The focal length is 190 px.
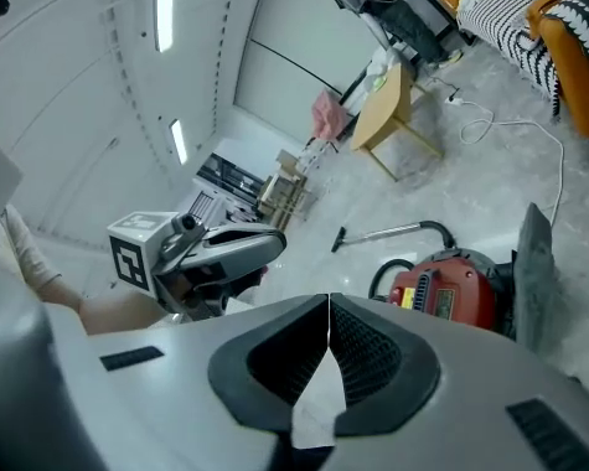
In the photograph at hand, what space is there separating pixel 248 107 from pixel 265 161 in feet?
5.984

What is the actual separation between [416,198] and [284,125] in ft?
13.170

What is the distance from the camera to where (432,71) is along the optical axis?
1.182 metres

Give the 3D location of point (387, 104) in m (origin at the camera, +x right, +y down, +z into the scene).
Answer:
(0.558, -0.803, 0.886)

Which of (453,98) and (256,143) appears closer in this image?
(453,98)

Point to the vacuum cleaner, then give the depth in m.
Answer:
(458, 291), 0.270 m

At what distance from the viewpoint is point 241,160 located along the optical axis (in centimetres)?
593.3

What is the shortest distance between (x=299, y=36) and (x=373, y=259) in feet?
11.343

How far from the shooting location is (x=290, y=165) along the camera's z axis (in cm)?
484.1

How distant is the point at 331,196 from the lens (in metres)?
2.485

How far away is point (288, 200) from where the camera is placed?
15.996 ft

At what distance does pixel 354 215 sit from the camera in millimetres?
1693

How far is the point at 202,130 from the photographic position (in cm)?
407.2

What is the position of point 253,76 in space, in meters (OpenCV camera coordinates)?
(-0.975, -3.180, 3.026)

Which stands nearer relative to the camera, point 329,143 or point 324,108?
point 324,108

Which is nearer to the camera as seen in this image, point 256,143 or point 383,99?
point 383,99

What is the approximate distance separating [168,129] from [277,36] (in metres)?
2.415

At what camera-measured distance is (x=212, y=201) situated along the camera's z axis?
8.783 metres
